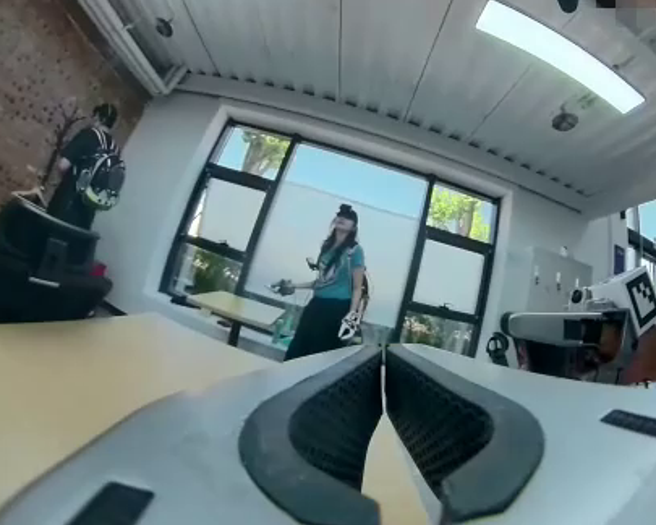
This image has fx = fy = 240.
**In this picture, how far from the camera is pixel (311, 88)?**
219.5 cm

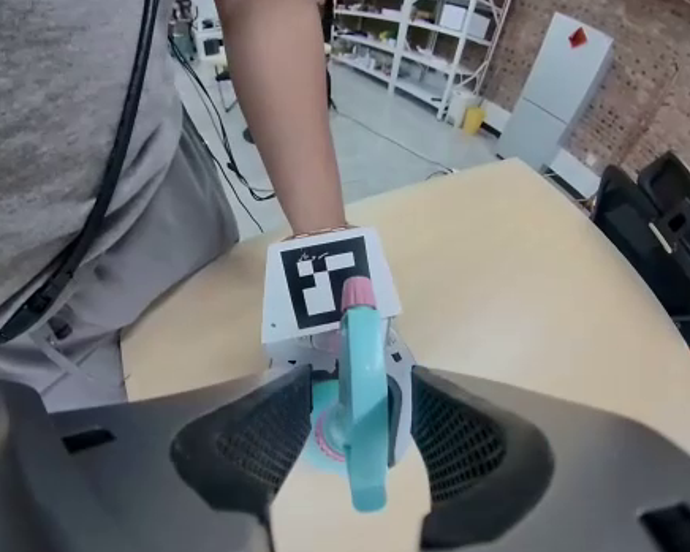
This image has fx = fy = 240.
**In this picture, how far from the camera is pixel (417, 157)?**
192.2 cm

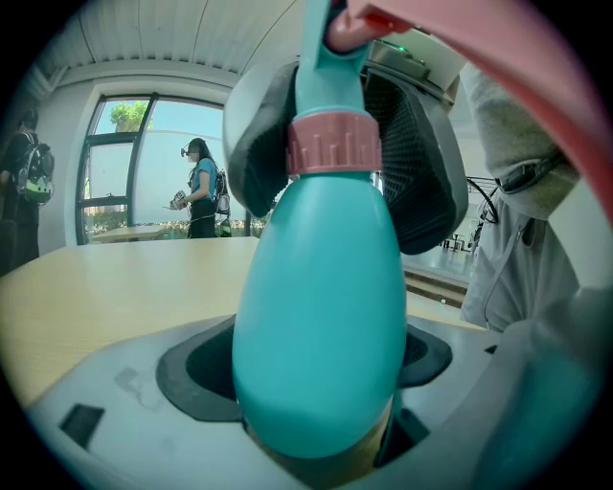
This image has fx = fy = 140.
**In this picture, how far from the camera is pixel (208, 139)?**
157.8 cm

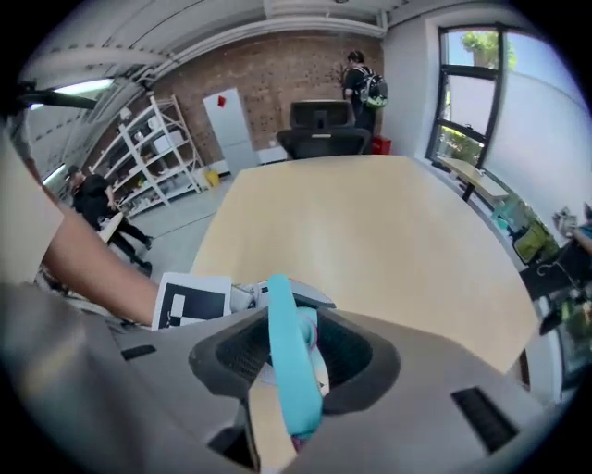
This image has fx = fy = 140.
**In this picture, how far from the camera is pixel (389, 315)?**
21.4 cm

